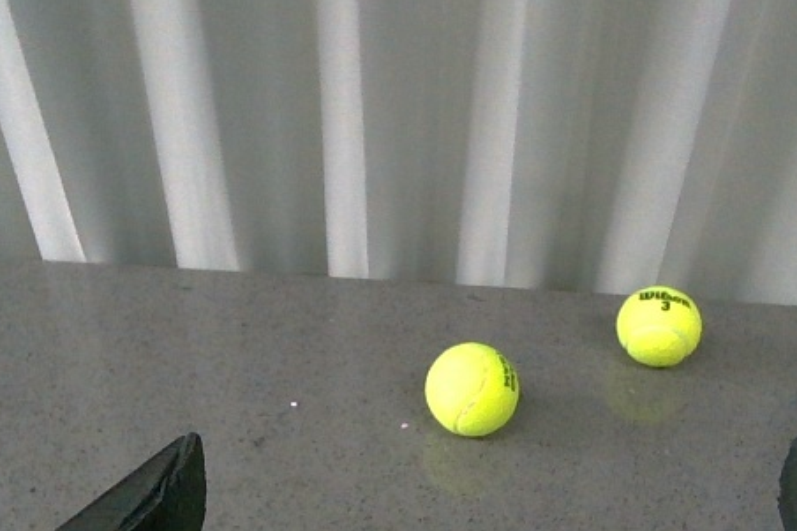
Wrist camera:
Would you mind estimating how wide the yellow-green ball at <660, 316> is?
6.8 cm
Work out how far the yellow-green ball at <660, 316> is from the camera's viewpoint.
57.4 cm
